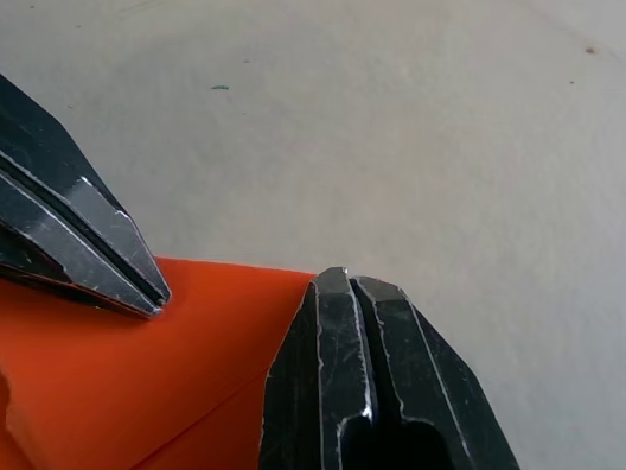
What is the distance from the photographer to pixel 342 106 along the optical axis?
0.141m

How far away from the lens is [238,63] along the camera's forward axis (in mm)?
150

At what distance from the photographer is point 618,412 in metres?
0.094

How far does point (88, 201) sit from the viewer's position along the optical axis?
8.9 centimetres

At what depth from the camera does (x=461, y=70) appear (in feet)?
0.502

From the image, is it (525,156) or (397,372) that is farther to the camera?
(525,156)

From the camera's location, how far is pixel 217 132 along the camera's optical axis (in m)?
0.134

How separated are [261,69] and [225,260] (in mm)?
69

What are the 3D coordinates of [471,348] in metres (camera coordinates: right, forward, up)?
(0.035, 0.101, -0.025)

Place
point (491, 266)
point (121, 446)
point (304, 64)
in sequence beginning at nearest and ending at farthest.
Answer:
1. point (121, 446)
2. point (491, 266)
3. point (304, 64)

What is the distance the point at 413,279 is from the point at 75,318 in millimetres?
75

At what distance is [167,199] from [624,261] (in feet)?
0.385

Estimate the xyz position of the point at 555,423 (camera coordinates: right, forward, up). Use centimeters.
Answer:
(4.9, 9.2, -3.8)

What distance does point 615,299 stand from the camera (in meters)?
0.109

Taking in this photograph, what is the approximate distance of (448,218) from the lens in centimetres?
12.0

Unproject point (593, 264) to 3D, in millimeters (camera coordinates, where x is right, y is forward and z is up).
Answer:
(70, 114, -7)

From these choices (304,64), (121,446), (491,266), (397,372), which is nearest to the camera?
(397,372)

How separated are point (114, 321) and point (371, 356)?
0.057 meters

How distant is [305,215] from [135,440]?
0.208 ft

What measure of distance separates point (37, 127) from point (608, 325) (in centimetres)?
12.8

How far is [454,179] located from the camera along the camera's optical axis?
0.419 feet

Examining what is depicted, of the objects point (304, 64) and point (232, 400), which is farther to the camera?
point (304, 64)

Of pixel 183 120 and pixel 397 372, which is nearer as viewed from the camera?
pixel 397 372
